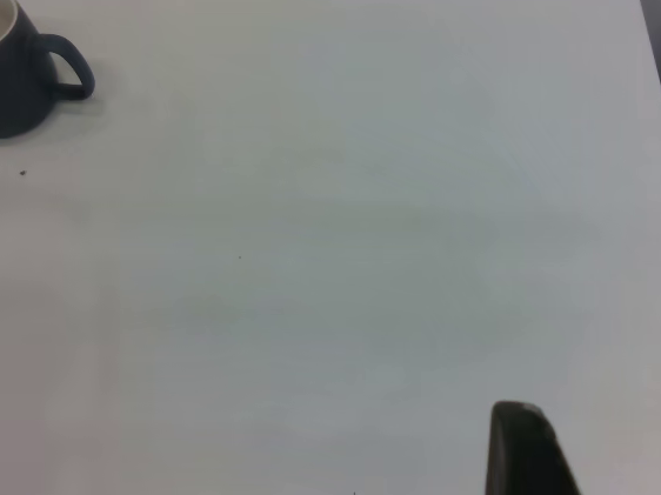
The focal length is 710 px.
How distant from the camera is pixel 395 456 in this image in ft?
1.528

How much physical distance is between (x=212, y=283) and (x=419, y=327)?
0.154m

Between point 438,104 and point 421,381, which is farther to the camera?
point 438,104

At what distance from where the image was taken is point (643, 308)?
51.9 centimetres

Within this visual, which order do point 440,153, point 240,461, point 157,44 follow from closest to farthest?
point 240,461, point 440,153, point 157,44

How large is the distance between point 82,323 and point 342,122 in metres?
0.261

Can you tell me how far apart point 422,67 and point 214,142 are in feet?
0.641

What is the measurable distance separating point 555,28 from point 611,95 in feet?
0.285

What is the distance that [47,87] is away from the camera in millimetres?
577

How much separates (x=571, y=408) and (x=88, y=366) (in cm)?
32.9

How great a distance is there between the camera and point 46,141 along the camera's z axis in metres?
0.588

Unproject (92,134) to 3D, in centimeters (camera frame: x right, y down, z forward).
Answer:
(-19.4, -9.2, 59.2)

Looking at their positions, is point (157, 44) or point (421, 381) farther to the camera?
point (157, 44)

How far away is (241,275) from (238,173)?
0.304ft

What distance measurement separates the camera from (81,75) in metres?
0.584

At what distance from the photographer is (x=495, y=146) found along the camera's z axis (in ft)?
1.938

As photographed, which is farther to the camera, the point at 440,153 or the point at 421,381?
the point at 440,153

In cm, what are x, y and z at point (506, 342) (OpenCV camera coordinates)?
(12.4, 6.8, 50.6)

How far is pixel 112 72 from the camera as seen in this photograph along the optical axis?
0.626 meters

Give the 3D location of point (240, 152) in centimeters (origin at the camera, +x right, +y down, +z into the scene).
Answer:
(-7.3, -7.8, 58.6)

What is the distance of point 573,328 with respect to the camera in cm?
51.1

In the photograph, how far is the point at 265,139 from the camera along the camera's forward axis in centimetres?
59.2

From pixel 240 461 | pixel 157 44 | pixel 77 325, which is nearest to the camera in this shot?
pixel 240 461
